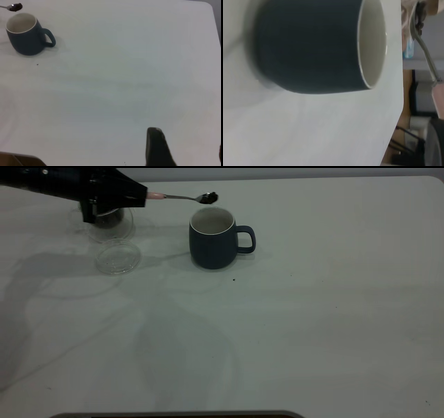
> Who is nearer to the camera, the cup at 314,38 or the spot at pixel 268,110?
the cup at 314,38
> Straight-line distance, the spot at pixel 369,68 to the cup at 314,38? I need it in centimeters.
6.6 cm
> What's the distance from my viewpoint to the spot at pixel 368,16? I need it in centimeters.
23.4 cm
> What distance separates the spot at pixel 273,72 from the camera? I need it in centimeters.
22.8 cm
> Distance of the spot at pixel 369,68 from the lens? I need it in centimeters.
24.0 cm
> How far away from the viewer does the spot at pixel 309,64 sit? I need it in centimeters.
20.3 cm
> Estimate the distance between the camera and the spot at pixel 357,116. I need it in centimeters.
47.0 cm
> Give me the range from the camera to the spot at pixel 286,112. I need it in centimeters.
28.2 cm
